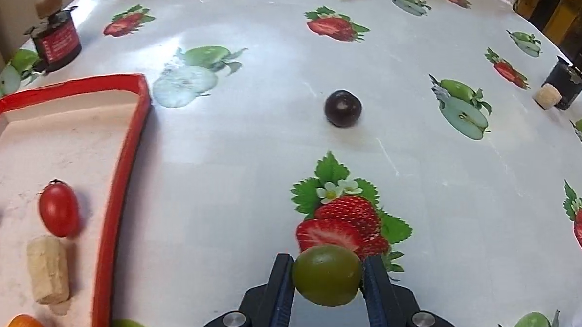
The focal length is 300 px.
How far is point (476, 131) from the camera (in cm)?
26.8
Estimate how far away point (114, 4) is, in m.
0.308
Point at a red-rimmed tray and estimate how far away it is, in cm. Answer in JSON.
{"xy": [123, 168], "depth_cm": 15.6}
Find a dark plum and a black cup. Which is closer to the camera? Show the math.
Dark plum: at (342, 108), depth ≈ 21.9 cm
Black cup: at (566, 87), depth ≈ 32.8 cm
Comparison: 21.9 < 32.8
Closer to the camera: dark plum
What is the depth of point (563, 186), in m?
0.257
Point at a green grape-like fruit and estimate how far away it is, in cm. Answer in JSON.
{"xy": [327, 275], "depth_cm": 11.0}
